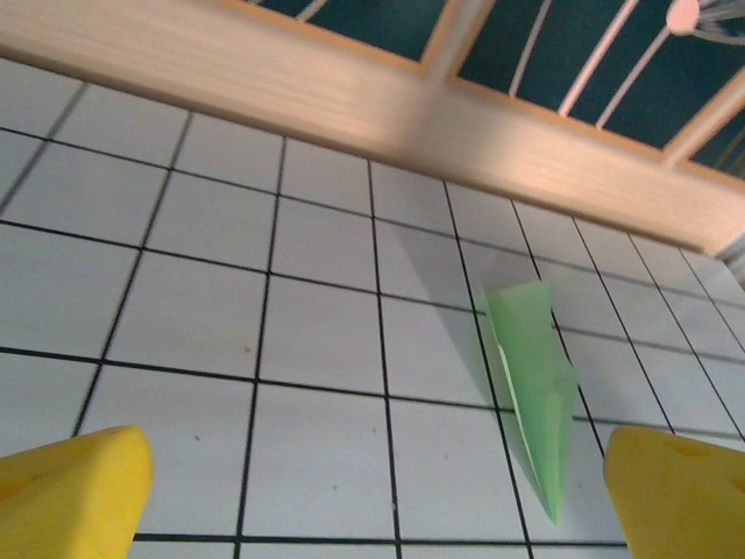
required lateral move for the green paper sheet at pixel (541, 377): Right.
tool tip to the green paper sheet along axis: 26.1 cm.
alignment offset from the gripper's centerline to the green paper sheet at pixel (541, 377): Right: 15.0 cm, down: 18.6 cm.
